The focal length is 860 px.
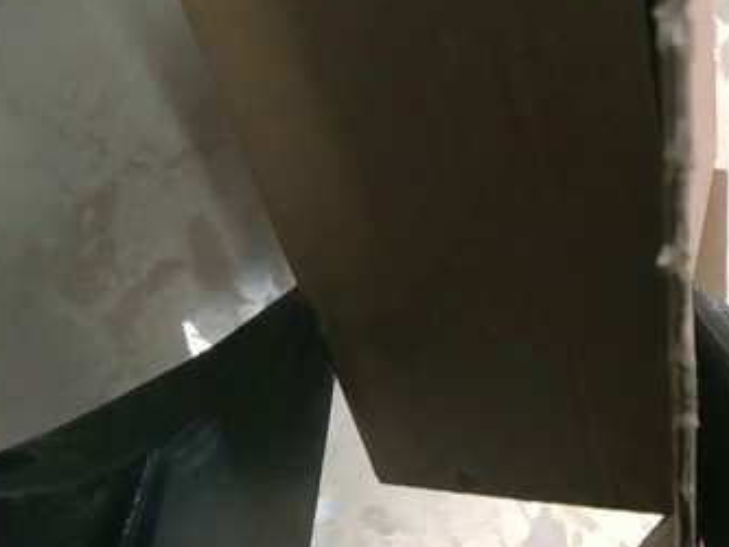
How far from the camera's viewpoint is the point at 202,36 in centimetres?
10.6

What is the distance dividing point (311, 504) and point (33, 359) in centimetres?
8.0

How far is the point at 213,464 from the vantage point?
0.094m

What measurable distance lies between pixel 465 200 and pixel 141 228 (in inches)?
4.18

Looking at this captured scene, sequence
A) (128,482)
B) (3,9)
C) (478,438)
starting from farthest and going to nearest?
(3,9)
(478,438)
(128,482)

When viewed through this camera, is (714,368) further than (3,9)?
No

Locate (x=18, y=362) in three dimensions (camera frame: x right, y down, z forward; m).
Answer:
(-0.067, 0.017, 0.186)

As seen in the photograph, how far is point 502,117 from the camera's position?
96 mm

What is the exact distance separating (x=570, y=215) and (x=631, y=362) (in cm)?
2.5

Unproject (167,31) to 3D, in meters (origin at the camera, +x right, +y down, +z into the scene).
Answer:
(-0.042, -0.052, 0.191)

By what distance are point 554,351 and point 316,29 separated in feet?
0.174

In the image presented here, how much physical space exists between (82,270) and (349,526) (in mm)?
98

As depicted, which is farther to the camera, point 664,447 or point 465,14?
point 664,447

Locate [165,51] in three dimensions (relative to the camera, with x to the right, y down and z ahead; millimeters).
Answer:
(-42, -48, 191)

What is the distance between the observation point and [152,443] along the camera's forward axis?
86 millimetres

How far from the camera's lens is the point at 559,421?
0.413 feet

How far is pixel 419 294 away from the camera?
12.1 cm

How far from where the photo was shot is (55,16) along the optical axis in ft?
0.585

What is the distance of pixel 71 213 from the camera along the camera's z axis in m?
0.186

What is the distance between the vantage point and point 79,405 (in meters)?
0.194

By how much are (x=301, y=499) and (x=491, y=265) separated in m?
0.045

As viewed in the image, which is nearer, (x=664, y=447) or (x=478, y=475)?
(x=664, y=447)

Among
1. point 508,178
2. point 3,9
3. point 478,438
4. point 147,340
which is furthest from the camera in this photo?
point 147,340
